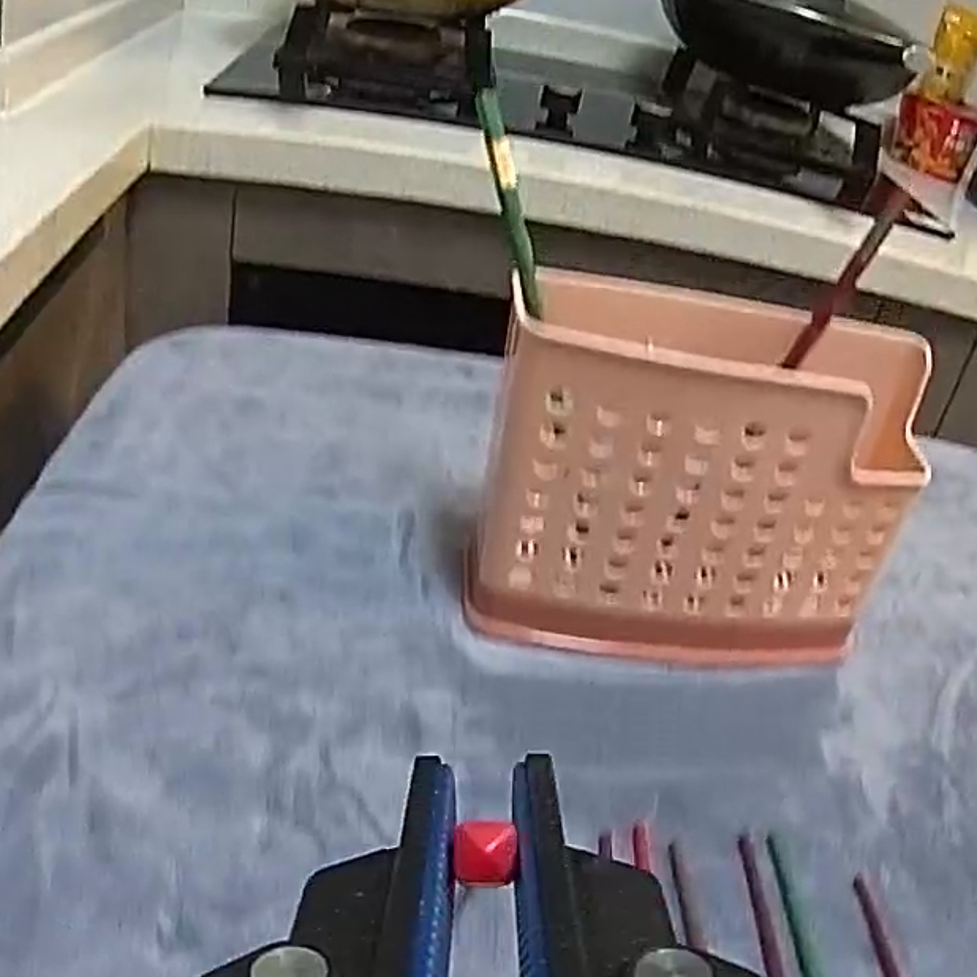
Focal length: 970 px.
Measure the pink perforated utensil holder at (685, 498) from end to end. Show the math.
Actual span ≈ 16.0 cm
Edges: (673, 661), (734, 299)
Span in pixels = √((734 - 673)² + (661 - 299)²) = 367 px
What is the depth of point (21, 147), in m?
0.640
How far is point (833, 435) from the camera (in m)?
0.359
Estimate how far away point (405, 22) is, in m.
0.937
